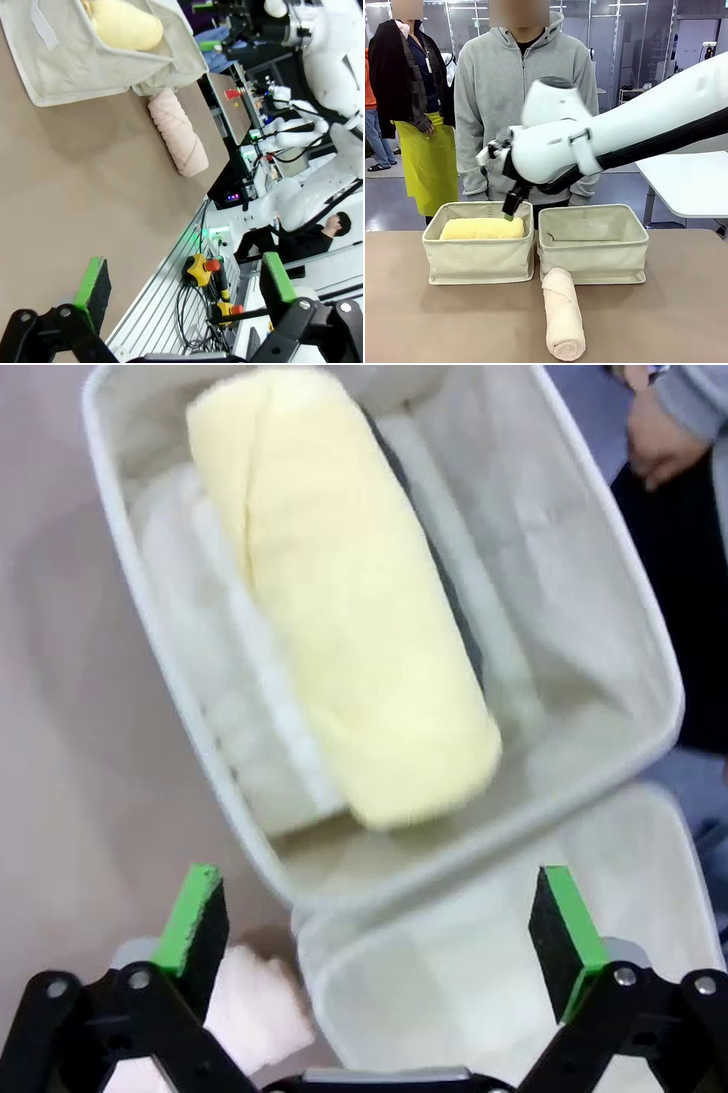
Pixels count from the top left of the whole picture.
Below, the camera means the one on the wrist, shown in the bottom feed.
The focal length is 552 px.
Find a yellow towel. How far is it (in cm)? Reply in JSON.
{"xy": [346, 624], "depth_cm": 22.3}
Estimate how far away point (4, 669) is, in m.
0.299
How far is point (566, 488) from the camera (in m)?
0.263
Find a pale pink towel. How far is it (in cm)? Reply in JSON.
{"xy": [255, 1009], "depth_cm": 28.2}
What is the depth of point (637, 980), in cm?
9.0
